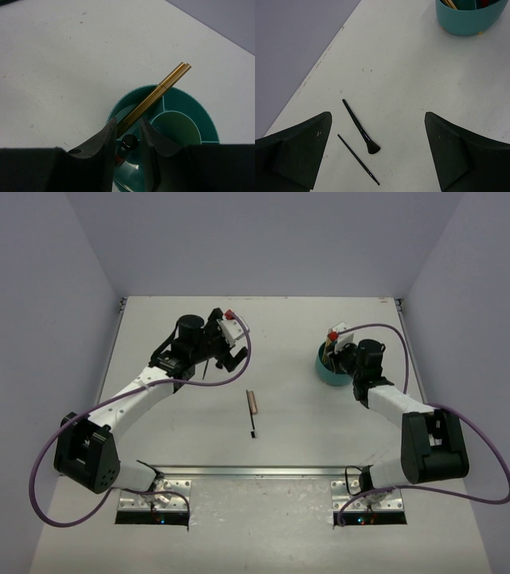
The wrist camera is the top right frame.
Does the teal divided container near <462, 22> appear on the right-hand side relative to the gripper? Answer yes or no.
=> yes
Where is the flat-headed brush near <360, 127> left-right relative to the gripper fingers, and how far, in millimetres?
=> left: 54
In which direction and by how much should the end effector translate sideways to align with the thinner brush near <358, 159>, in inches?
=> left: 2.2
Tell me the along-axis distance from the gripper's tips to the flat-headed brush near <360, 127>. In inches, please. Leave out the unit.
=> 4.3
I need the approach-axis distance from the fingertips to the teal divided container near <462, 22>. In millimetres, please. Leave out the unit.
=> 252
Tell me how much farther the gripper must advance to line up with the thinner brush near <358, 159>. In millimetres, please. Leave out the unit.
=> 40
